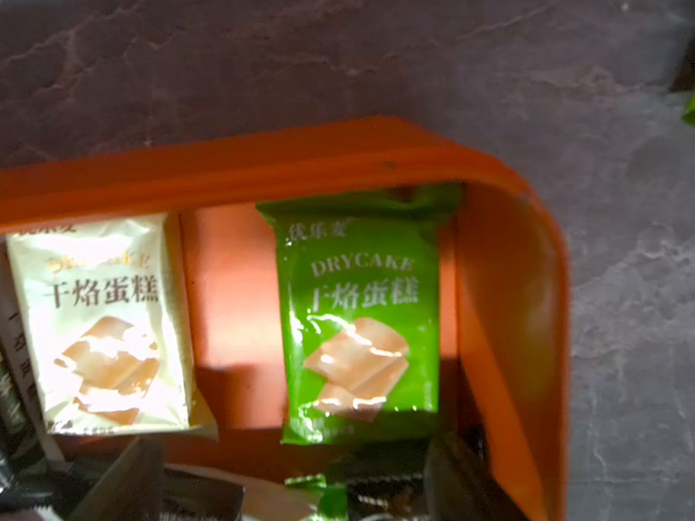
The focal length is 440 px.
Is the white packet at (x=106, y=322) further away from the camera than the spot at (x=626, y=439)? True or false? false
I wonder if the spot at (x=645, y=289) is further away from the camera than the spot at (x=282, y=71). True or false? true
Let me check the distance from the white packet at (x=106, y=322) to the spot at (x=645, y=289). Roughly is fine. Around 16 centimeters.
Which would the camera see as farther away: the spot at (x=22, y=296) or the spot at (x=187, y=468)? The spot at (x=187, y=468) lies farther out.
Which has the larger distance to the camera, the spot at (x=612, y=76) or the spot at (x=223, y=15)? The spot at (x=612, y=76) is farther.
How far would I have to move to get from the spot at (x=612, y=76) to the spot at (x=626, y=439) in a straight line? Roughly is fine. approx 12 centimeters
